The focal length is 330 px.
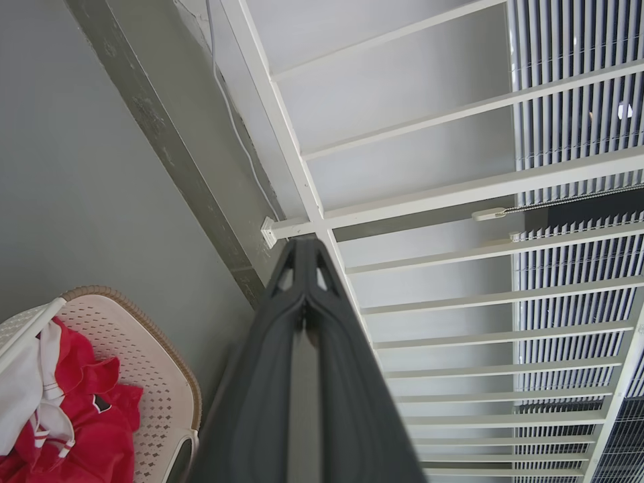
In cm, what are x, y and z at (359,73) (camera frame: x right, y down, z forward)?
(10.0, -45.9, 88.7)

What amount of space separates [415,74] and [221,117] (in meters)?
0.53

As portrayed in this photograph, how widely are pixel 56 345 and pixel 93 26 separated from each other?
0.54 metres

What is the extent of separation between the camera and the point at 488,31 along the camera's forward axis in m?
0.80

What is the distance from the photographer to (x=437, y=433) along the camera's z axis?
152.4cm

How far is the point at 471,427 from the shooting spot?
4.742 ft

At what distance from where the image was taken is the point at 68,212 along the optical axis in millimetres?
458

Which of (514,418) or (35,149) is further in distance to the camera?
(514,418)

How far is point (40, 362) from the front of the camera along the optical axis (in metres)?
0.35

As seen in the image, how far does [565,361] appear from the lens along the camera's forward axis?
3.887ft

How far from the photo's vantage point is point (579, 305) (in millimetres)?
1045

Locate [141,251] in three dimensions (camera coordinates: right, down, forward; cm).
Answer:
(-33.7, 2.0, 58.3)

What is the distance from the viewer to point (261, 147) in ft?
3.33

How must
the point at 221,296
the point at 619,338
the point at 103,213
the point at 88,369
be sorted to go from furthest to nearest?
the point at 619,338
the point at 221,296
the point at 103,213
the point at 88,369

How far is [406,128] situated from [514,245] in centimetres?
46.4

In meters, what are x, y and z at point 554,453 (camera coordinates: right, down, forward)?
(0.976, 0.895, 1.439)

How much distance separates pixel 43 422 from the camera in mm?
330

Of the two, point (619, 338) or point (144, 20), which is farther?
point (619, 338)

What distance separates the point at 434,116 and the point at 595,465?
5.398ft

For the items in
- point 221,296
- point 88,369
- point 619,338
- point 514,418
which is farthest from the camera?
point 514,418

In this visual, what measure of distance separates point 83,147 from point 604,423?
183.3 centimetres

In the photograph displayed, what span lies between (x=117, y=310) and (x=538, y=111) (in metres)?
0.89

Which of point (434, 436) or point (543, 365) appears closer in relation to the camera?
point (543, 365)
